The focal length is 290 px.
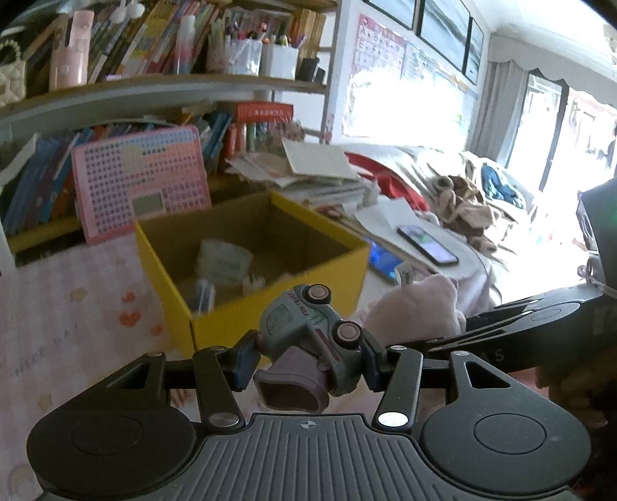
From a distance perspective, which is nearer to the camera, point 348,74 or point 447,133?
point 348,74

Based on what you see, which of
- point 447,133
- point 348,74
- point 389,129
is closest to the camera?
point 348,74

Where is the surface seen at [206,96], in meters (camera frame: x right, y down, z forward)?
(-0.310, -0.512, 0.716)

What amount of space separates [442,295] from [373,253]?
37.0cm

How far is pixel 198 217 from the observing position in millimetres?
392

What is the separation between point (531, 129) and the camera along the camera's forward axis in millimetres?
2375

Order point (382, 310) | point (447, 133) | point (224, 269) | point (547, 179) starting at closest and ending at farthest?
point (382, 310)
point (224, 269)
point (447, 133)
point (547, 179)

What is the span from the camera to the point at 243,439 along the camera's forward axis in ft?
0.17

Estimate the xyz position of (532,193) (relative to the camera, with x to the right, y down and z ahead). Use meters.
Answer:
(2.560, -0.841, 2.495)

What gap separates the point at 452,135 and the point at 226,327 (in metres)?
2.78

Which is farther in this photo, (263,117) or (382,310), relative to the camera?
(263,117)

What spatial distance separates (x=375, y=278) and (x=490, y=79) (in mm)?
3559

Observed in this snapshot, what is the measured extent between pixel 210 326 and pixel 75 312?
283 mm

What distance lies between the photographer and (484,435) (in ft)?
0.15

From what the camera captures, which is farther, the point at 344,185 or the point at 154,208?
the point at 344,185

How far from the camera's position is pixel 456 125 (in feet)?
7.36

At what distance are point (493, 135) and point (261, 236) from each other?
3.51 meters

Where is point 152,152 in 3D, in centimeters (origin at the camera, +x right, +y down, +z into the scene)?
(-34.7, -25.3, 53.2)

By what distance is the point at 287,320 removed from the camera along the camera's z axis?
12.8 centimetres

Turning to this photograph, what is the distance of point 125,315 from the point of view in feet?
1.11

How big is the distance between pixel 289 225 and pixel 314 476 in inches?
16.76

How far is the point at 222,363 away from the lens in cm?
9.8

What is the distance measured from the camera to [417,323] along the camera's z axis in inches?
7.03
